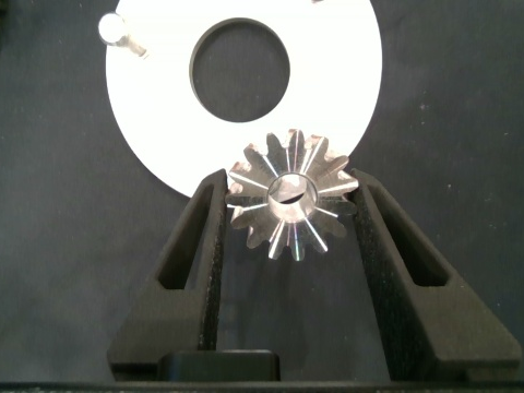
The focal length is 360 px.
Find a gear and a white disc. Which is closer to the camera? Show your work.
Gear: pixel (292, 185), depth ≈ 11.4 cm
White disc: pixel (188, 143), depth ≈ 18.9 cm
Compare the depths: 11.4 < 18.9
Answer: gear
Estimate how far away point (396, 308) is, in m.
0.080
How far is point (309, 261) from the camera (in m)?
0.197
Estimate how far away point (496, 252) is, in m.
0.186
